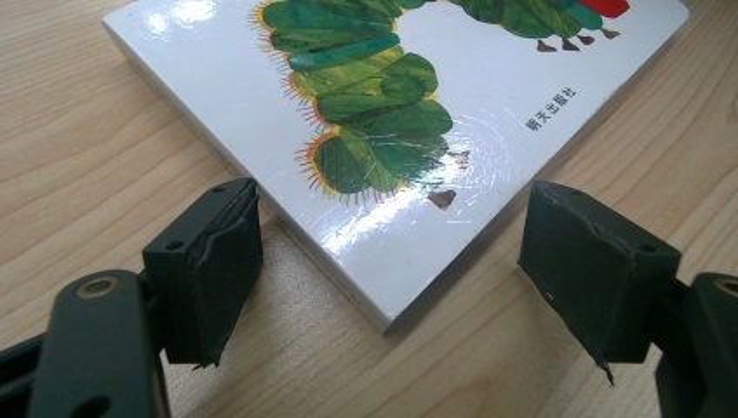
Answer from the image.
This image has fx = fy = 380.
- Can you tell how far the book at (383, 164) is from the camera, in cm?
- Around 9.8 cm.
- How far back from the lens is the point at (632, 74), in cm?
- I'd estimate 12.6 cm.
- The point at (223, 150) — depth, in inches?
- Maybe 3.9 in.
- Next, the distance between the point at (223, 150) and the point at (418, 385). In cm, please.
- It comes to 7.7 cm.
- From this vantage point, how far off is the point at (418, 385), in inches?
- Estimated at 3.5 in.
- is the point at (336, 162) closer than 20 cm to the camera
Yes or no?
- yes
